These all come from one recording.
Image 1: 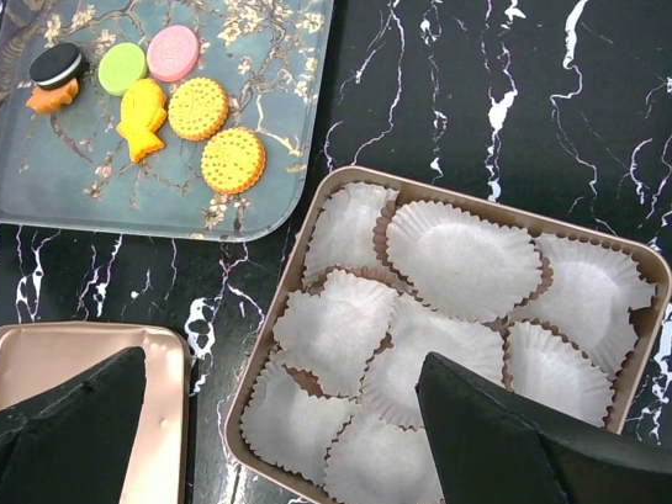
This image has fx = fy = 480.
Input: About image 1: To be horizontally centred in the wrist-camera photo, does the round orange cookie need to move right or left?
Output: right
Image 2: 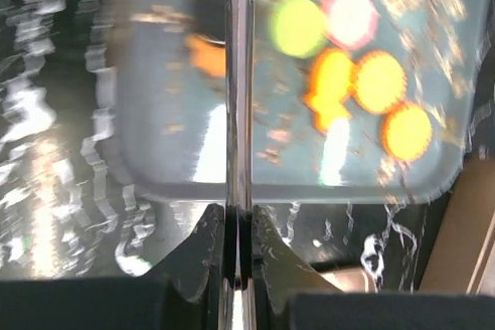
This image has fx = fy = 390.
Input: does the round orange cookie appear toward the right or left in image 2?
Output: right
